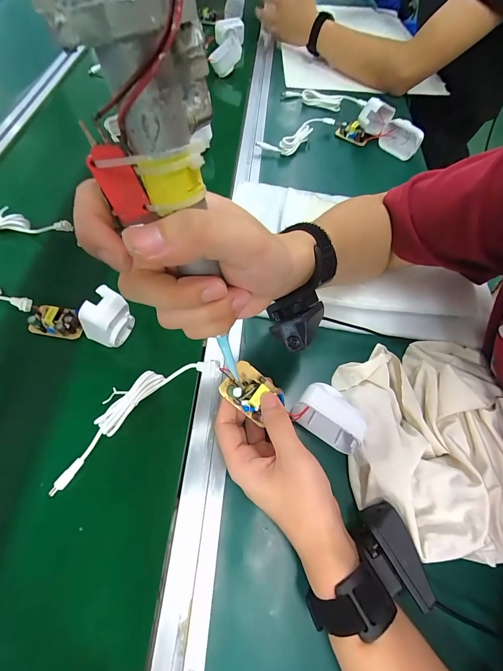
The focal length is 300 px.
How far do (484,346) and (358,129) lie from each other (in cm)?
45.5

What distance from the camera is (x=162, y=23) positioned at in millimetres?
89

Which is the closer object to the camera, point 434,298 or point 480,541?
point 480,541

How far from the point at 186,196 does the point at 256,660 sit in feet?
1.172

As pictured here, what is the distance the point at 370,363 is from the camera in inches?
12.17

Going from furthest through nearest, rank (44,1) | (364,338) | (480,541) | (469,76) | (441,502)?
(469,76) → (364,338) → (441,502) → (480,541) → (44,1)

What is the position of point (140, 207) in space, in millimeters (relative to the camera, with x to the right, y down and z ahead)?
(-51, -58, 136)

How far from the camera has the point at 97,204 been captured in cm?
13.4

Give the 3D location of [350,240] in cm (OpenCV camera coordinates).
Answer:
(10.8, -10.4, 32.7)

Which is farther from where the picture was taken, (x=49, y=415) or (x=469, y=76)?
(x=469, y=76)

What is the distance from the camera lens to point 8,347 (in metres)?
0.416

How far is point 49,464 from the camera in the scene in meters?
0.431

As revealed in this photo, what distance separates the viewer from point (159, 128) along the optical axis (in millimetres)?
111

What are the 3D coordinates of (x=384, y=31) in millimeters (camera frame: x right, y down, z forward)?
(425, -971, 967)

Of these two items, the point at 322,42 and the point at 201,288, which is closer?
the point at 201,288

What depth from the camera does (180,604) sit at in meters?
0.244

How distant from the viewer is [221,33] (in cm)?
75.1

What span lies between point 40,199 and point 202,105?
66.1 cm

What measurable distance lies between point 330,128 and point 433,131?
1.389 feet

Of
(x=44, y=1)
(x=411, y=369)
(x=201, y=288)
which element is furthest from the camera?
(x=411, y=369)

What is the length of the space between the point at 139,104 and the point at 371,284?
32.4 centimetres

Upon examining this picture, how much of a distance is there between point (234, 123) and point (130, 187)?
81.9cm

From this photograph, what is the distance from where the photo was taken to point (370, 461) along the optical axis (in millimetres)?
267
